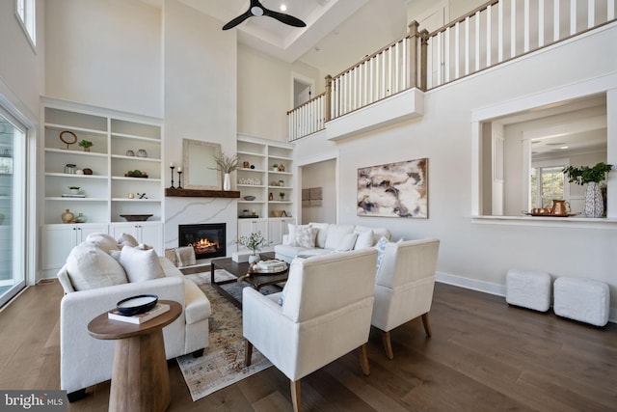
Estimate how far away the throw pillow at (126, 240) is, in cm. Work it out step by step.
Edges: (117, 240), (138, 242)
Actual size: about 26.9 cm
Size in the image = sqrt((138 - 117)^2 + (242 - 240)^2) = 21 px
Focal length: about 250 px
Distance = focal length * actual size / size in the image = 250 * 26.9 / 21 = 320.2 cm
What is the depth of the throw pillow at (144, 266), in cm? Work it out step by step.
Edges: (120, 263), (161, 263)
Actual size: about 31.3 cm
Size in the image = 161 - 120 = 41 px
Distance = focal length * actual size / size in the image = 250 * 31.3 / 41 = 190.9 cm
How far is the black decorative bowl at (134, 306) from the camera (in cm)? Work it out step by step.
Edges: (115, 309), (158, 299)
Actual size: about 24.9 cm
Size in the image = sqrt((158 - 115)^2 + (309 - 299)^2) = 44 px
Distance = focal length * actual size / size in the image = 250 * 24.9 / 44 = 141.5 cm
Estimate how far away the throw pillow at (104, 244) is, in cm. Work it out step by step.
Edges: (88, 235), (119, 250)
Actual size: about 36.4 cm
Size in the image = sqrt((119 - 88)^2 + (250 - 235)^2) = 34 px
Distance = focal length * actual size / size in the image = 250 * 36.4 / 34 = 267.6 cm
